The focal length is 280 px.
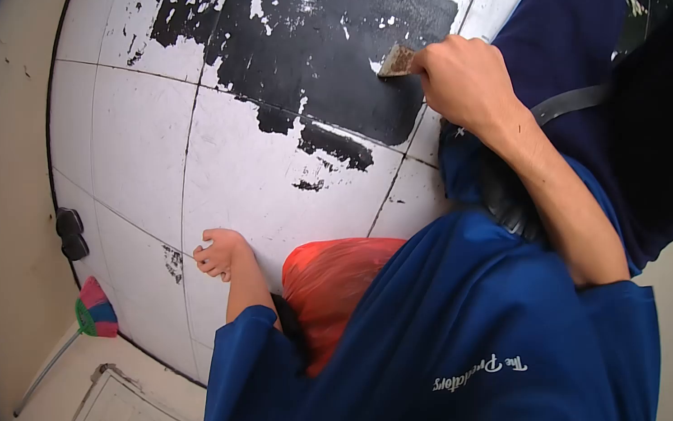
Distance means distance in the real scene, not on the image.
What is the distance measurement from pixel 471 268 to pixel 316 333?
245 mm

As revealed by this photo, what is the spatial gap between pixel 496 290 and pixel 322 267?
0.287m

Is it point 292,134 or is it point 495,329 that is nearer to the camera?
point 495,329

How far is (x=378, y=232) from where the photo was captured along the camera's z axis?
1.668 ft

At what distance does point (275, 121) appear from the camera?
450 millimetres

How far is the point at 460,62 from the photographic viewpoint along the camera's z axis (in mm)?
189

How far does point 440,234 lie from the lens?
26.8 centimetres

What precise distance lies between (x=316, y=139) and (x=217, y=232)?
28.6cm

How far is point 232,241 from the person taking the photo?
1.710ft

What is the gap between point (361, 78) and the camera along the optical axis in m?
0.398

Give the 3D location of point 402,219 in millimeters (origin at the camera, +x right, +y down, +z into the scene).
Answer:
(119, 15, 490)

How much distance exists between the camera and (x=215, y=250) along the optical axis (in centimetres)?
54.7

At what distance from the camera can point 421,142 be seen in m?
0.428

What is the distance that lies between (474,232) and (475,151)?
0.098 m

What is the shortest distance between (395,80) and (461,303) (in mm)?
343

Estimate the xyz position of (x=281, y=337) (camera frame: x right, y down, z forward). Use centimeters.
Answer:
(-7.1, 15.5, 31.1)

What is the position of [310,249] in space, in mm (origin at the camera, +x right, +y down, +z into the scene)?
(-48, 72, 506)

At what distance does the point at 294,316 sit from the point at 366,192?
241mm

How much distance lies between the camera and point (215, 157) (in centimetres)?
50.2
